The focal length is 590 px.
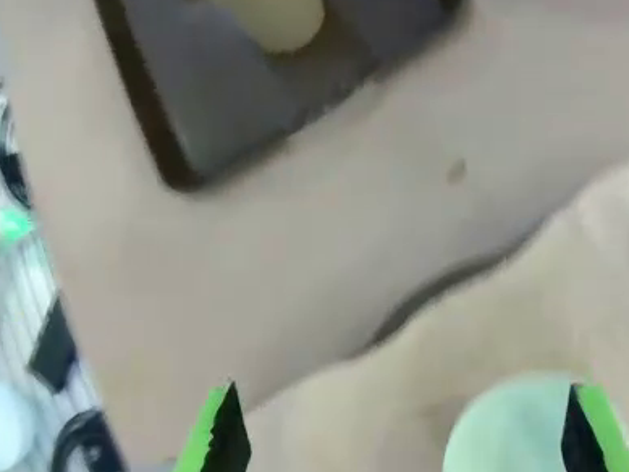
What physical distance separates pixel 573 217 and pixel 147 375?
352 mm

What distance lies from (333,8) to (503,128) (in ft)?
0.58

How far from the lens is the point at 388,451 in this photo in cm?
38.2

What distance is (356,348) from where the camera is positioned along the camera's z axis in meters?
0.41

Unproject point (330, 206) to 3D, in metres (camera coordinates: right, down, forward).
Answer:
(0.012, -0.022, 0.438)

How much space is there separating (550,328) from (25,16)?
64.8cm

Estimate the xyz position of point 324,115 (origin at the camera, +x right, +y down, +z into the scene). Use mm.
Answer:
(6, -94, 453)

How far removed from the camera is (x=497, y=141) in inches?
15.92

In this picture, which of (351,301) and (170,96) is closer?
(351,301)

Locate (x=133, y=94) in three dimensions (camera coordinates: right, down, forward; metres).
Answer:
(-0.163, -0.124, 0.497)

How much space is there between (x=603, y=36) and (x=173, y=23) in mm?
378

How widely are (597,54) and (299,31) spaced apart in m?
0.23

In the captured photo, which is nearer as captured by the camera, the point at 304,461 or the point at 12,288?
the point at 304,461

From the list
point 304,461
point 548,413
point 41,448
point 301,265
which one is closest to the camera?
point 548,413

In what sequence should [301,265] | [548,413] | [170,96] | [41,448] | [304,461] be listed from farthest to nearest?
[41,448] → [170,96] → [301,265] → [304,461] → [548,413]

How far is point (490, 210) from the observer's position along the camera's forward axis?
0.40 metres

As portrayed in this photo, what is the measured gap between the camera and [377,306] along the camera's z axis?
1.360ft

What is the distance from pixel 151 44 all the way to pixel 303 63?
164mm

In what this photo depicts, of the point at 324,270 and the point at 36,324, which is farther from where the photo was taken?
the point at 36,324

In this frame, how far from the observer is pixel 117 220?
0.51 metres

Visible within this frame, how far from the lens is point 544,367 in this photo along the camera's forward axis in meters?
0.36

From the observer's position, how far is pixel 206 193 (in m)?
0.48

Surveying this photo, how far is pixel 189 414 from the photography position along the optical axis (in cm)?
45.0
